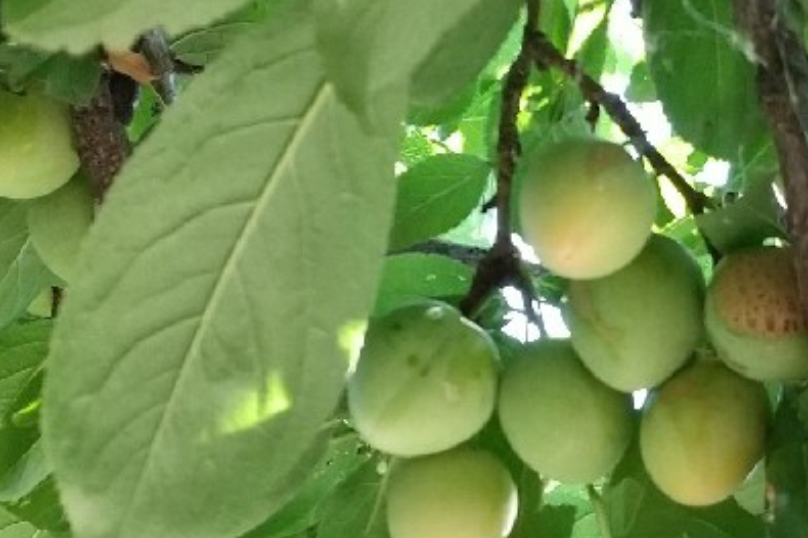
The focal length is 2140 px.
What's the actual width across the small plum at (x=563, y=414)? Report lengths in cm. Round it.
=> 3 cm.
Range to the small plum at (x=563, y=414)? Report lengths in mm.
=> 403 mm.
